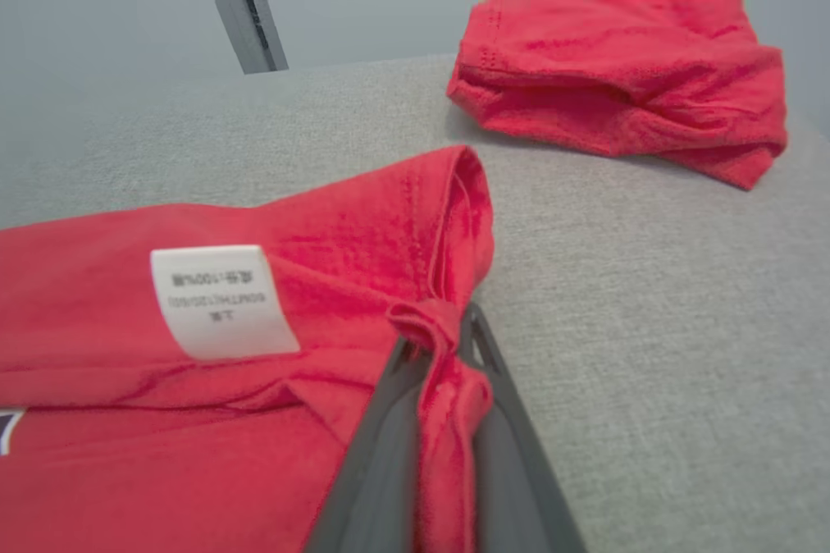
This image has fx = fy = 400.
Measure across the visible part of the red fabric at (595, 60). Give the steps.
True size ≈ 15.9 cm
Edges: (466, 30), (784, 104)
Apparent size = √((784 - 466)² + (104 - 30)²) = 326 px
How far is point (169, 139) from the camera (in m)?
0.23
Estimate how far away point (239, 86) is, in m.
0.28
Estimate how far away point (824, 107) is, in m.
0.58
